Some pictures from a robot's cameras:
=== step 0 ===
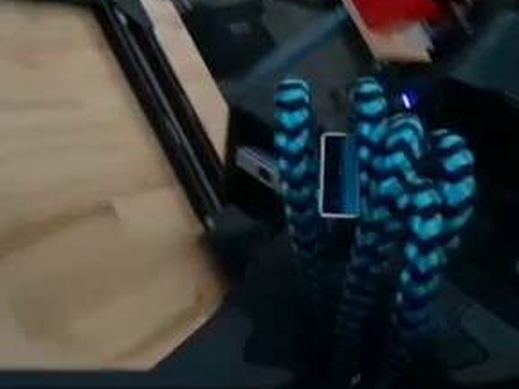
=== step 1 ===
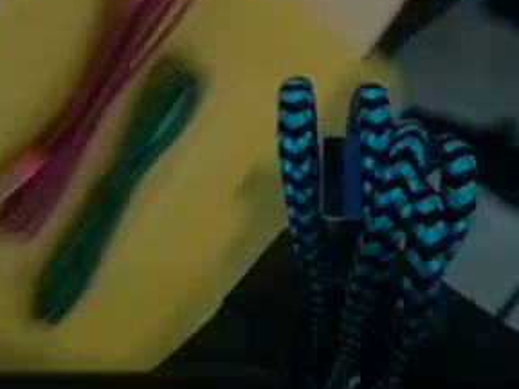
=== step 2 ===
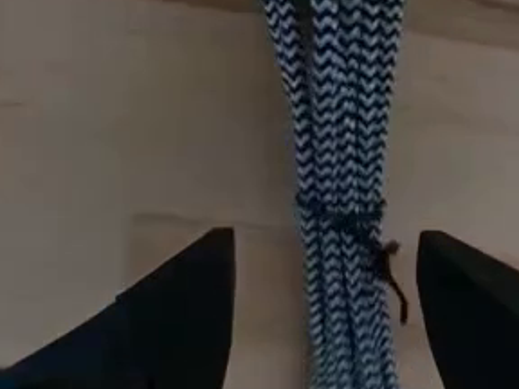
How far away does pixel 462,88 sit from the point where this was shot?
around 11.2 centimetres
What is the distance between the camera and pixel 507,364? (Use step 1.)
around 6.0 centimetres
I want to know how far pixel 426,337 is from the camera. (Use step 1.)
around 6.7 centimetres
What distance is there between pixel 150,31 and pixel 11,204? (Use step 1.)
around 11.0 centimetres
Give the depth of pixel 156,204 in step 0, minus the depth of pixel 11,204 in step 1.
36.1 centimetres
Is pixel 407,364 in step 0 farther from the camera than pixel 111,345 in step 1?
no
